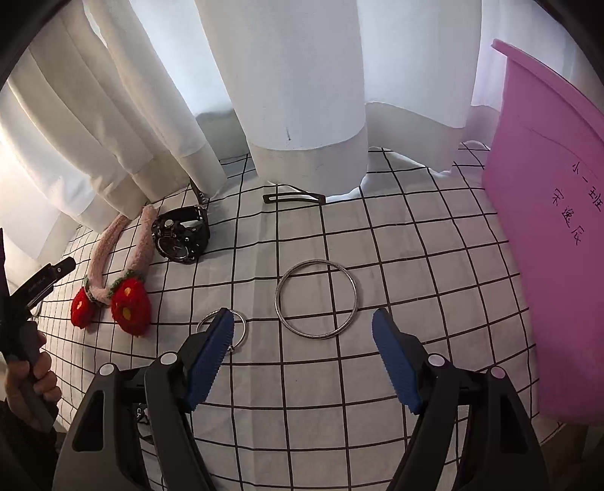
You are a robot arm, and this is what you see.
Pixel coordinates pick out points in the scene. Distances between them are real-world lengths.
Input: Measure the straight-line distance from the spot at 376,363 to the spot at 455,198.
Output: Around 19.5 cm.
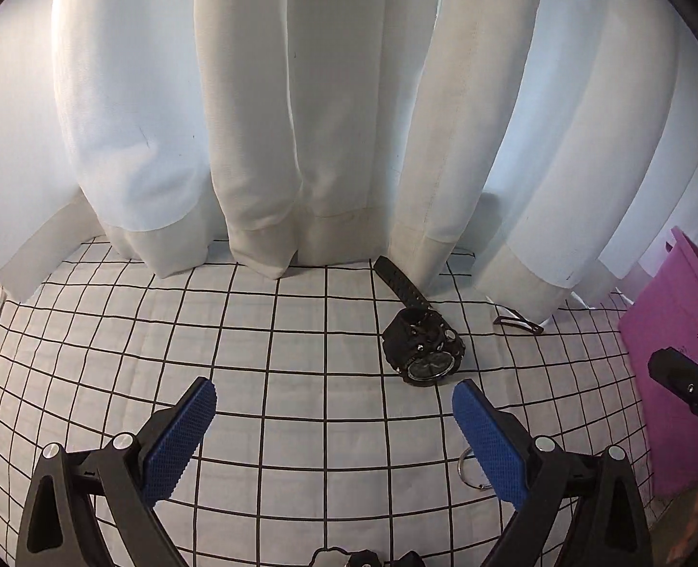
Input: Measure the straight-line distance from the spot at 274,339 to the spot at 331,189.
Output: Around 13.2 cm.
